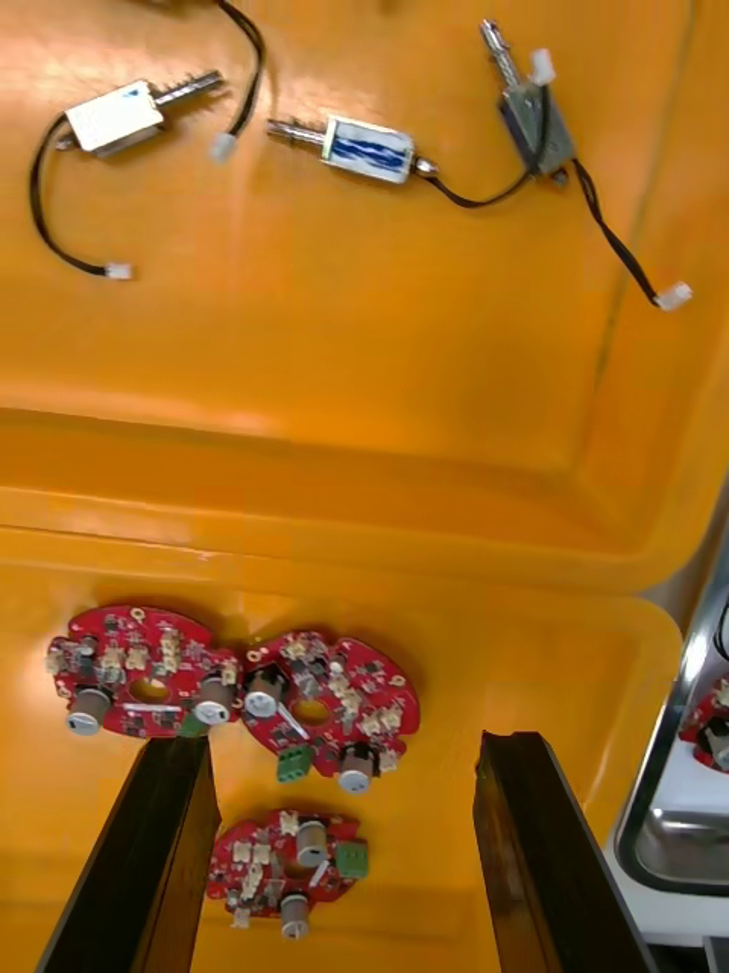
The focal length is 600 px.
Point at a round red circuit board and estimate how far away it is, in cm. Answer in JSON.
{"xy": [152, 671], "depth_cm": 27.3}
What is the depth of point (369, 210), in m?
0.222
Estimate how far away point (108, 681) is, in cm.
27.4
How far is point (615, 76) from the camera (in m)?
0.207
